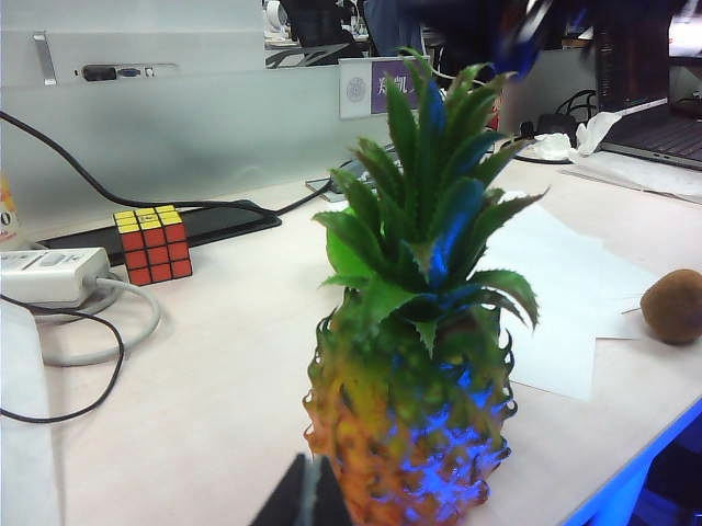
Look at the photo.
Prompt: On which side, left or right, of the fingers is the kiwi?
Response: right

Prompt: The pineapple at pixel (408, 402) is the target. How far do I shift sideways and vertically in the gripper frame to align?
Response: right 2.8 centimetres; down 6.7 centimetres

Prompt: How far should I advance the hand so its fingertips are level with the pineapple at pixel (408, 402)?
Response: 8.5 centimetres

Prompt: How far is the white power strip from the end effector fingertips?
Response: 40.2 centimetres

